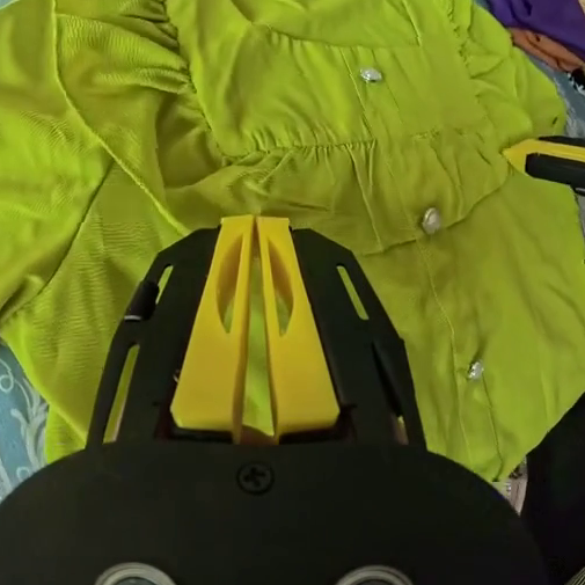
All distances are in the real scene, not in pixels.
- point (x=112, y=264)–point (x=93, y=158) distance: 7.2 cm
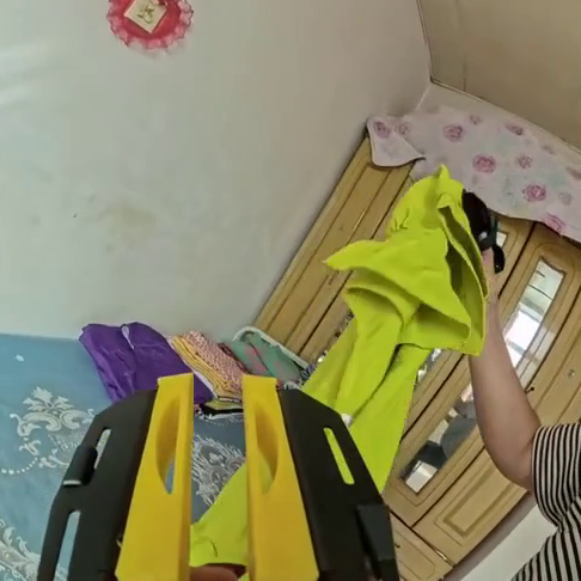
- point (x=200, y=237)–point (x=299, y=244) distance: 80.1 cm
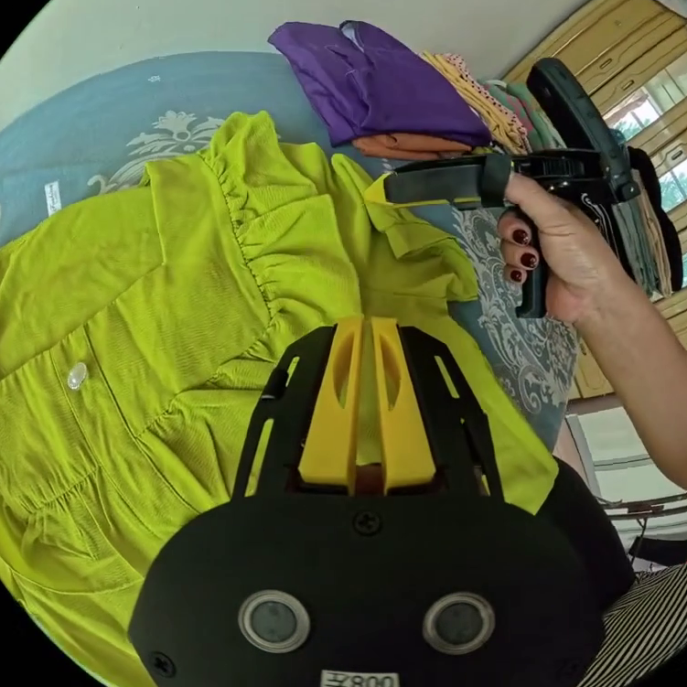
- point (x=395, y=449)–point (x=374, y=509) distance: 2.1 cm
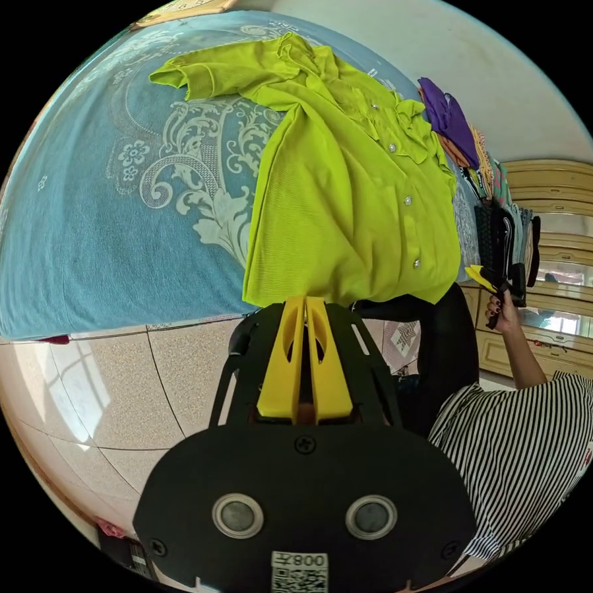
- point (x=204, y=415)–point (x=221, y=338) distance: 45.2 cm
